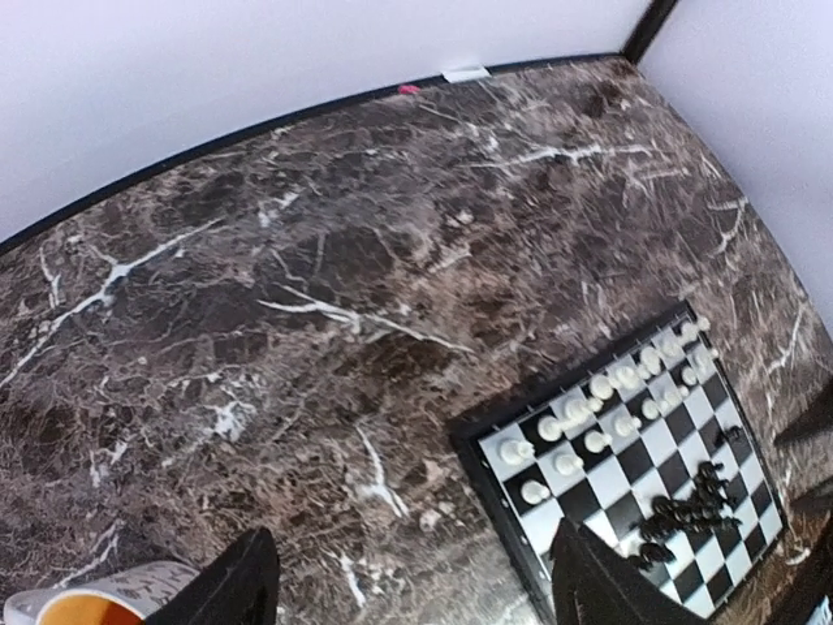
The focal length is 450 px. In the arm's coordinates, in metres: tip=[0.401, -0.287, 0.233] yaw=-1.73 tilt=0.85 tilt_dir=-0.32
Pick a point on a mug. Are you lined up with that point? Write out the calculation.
Mug: at (125, 598)
Where the gripper would land if lowered vertically: (355, 518)
Gap right in the picture ~ -0.116 m
Gap up in the picture ~ -0.046 m
Picture right, in the arm's axes = (cos(yaw), sin(yaw)) = (cos(-1.73), sin(-1.73)) = (-0.159, -0.987)
Picture up, in the arm's axes = (-sin(yaw), cos(yaw)) = (0.987, -0.159)
Move = gap right * picture right + gap up * picture up = -0.116 * (-0.159, -0.987) + (-0.046) * (0.987, -0.159) = (-0.027, 0.122) m
Goal = tip + move = (0.401, -0.287) + (-0.027, 0.122) = (0.374, -0.165) m
Length of the move = sqrt((-0.027)**2 + 0.122**2) = 0.125 m
Lined up (within 0.02 m)? 0.125 >= 0.02, so no
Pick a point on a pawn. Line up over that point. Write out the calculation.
Pawn: at (596, 442)
Where the gripper would land if lowered vertically: (355, 518)
Gap right in the picture ~ 0.180 m
Gap up in the picture ~ 0.049 m
Picture right, in the arm's axes = (cos(yaw), sin(yaw)) = (cos(-1.73), sin(-1.73)) = (-0.159, -0.987)
Picture up, in the arm's axes = (-sin(yaw), cos(yaw)) = (0.987, -0.159)
Move = gap right * picture right + gap up * picture up = 0.180 * (-0.159, -0.987) + 0.049 * (0.987, -0.159) = (0.020, -0.185) m
Goal = tip + move = (0.401, -0.287) + (0.020, -0.185) = (0.421, -0.472) m
Length of the move = sqrt(0.020**2 + (-0.185)**2) = 0.186 m
Lined up to begin with (within 0.02 m)? 0.186 >= 0.02, so no
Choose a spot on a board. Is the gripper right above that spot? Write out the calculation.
Board: at (655, 461)
Where the gripper would land if lowered vertically: (355, 518)
Gap right in the picture ~ 0.242 m
Gap up in the picture ~ 0.028 m
Picture right, in the arm's axes = (cos(yaw), sin(yaw)) = (cos(-1.73), sin(-1.73)) = (-0.159, -0.987)
Picture up, in the arm's axes = (-sin(yaw), cos(yaw)) = (0.987, -0.159)
Move = gap right * picture right + gap up * picture up = 0.242 * (-0.159, -0.987) + 0.028 * (0.987, -0.159) = (-0.011, -0.243) m
Goal = tip + move = (0.401, -0.287) + (-0.011, -0.243) = (0.390, -0.530) m
Length of the move = sqrt((-0.011)**2 + (-0.243)**2) = 0.243 m
Lined up (within 0.02 m)? 0.243 >= 0.02, so no
